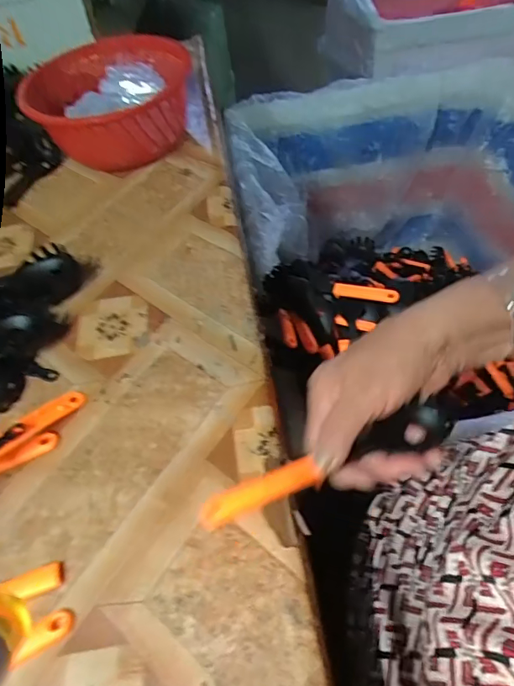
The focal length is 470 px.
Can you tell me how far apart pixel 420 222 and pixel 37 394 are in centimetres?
118.5

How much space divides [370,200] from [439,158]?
0.19 m

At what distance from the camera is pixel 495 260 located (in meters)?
1.18

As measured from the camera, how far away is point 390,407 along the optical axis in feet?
0.96

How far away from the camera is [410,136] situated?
1.10 metres

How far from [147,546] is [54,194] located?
15.81 inches

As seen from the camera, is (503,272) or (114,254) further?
(114,254)

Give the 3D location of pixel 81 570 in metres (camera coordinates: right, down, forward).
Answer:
(-0.106, 0.137, 0.284)

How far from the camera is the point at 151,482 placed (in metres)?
0.31

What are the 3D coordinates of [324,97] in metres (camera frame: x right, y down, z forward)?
(0.152, -0.551, 1.062)

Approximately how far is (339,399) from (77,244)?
0.31 meters

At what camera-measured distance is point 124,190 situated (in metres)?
0.51

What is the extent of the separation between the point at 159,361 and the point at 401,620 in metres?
0.25

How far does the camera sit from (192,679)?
24.5 centimetres

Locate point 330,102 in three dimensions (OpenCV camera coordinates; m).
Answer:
(0.166, -0.543, 1.063)

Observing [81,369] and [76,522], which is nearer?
[76,522]

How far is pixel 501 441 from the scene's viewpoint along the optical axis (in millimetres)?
341

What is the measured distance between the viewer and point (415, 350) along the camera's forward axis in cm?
29.7

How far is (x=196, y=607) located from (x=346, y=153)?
42.53 inches

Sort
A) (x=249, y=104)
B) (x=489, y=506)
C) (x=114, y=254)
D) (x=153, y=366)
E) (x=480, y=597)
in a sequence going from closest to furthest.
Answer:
(x=480, y=597) < (x=489, y=506) < (x=153, y=366) < (x=114, y=254) < (x=249, y=104)

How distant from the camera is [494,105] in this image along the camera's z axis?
1.05 m

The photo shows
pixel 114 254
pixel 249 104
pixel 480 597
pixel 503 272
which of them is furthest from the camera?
pixel 249 104

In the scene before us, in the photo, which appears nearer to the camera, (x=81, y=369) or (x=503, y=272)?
(x=503, y=272)
